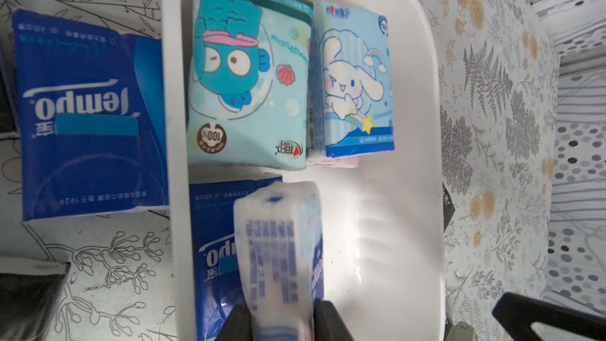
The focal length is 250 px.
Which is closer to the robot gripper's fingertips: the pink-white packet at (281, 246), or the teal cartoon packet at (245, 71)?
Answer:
The pink-white packet.
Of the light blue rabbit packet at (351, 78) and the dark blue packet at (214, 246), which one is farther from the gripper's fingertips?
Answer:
The light blue rabbit packet.
